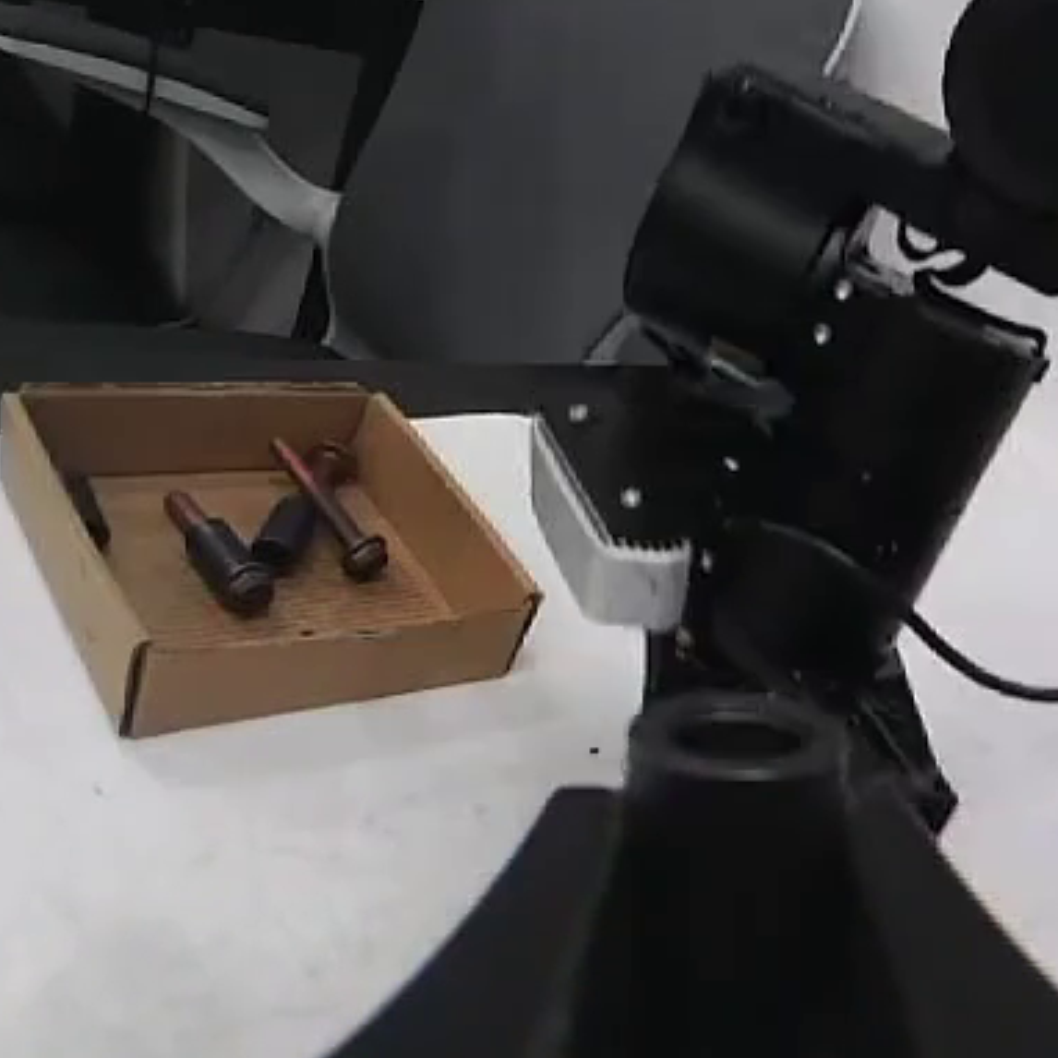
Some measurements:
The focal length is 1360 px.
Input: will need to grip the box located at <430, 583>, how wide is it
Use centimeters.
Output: About 16.0 centimeters
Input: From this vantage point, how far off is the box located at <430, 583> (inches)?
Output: About 22.6 inches
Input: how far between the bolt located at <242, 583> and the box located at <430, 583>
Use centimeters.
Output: About 8.6 centimeters
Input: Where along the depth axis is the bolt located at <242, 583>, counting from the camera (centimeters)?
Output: About 51.0 centimeters
